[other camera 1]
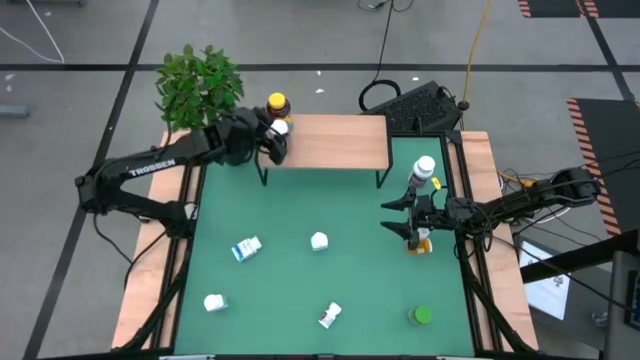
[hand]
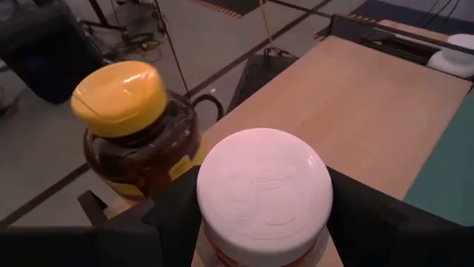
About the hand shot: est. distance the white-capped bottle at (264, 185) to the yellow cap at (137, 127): 8.1 cm
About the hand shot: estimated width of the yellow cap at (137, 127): 4.9 cm
